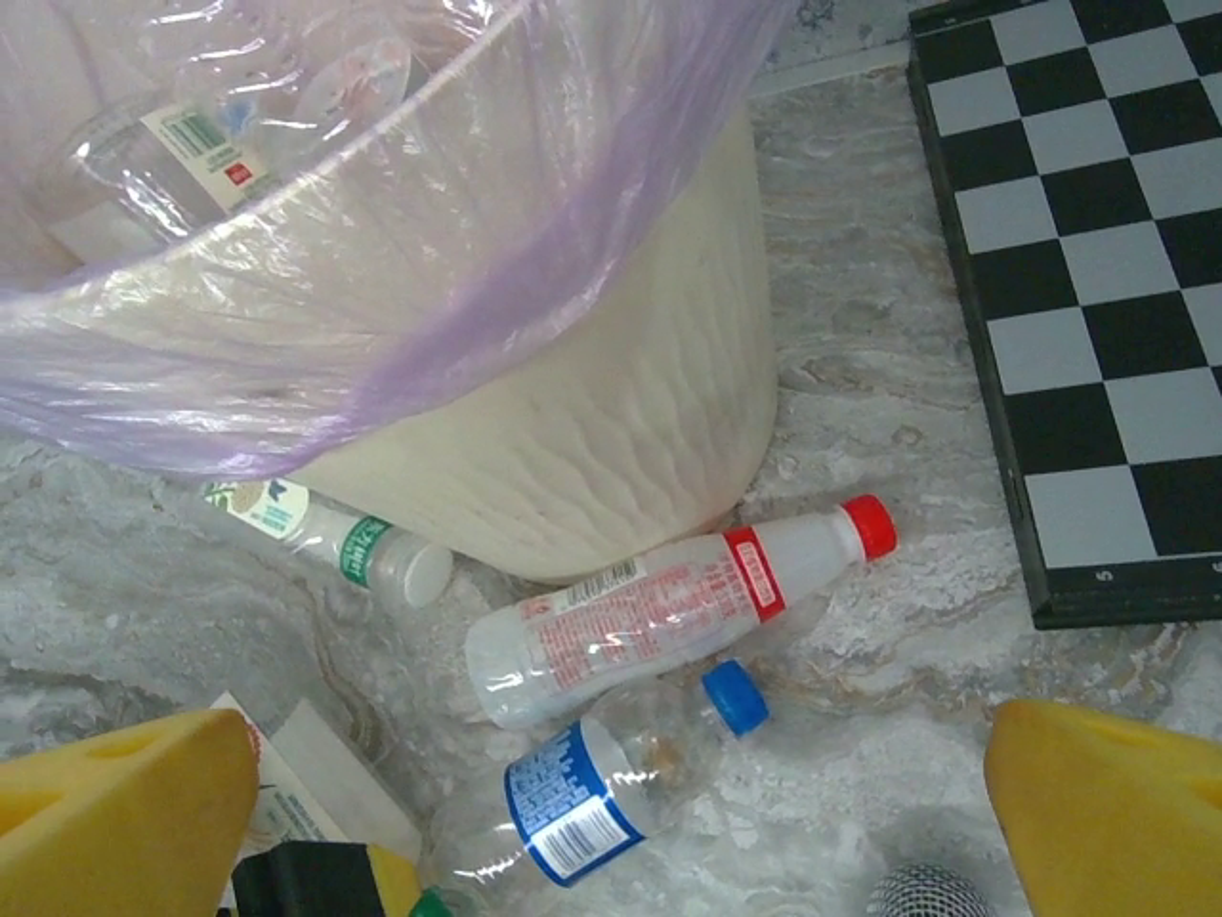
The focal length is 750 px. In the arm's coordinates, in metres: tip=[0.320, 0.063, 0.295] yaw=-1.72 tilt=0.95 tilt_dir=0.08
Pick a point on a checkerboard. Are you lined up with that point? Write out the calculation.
Checkerboard: pixel (1072, 113)
Where the gripper would land if it went straight down: (815, 805)
Error right in the image: about 0.178 m
Error up in the image: about 0.315 m
Image right, in the arm's axes = (cos(yaw), sin(yaw)) = (cos(-1.72), sin(-1.72)) = (-0.149, -0.989)
Image up, in the arm's axes = (-sin(yaw), cos(yaw)) = (0.989, -0.149)
Move = error right * image right + error up * image up = 0.178 * (-0.149, -0.989) + 0.315 * (0.989, -0.149) = (0.285, -0.223) m
New position = tip + move = (0.320, 0.063) + (0.285, -0.223) = (0.605, -0.160) m
Length of the move = sqrt(0.285^2 + (-0.223)^2) = 0.362 m
Lined up (within 0.02 m)? 0.362 >= 0.02, so no
